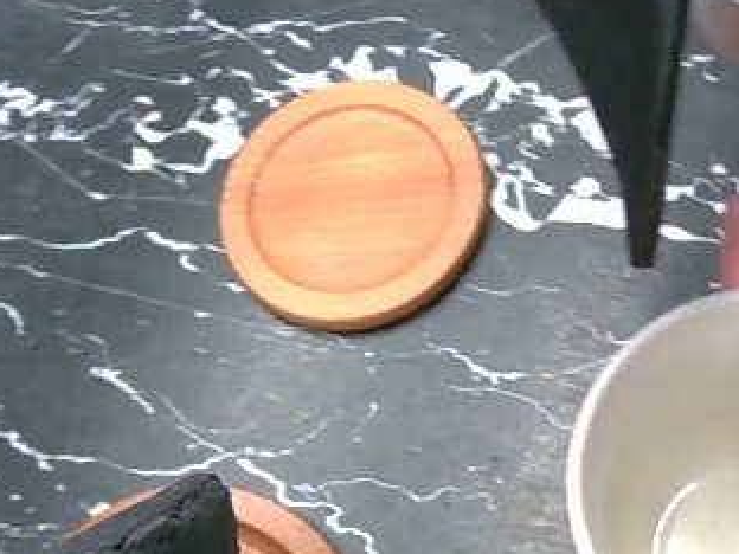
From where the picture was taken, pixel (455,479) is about 31 centimeters away.
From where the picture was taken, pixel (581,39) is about 17 centimeters away.
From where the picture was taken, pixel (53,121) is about 40 centimeters away.
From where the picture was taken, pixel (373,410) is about 32 centimeters away.
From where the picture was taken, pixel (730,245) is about 31 centimeters away.
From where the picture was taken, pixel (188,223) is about 37 centimeters away.
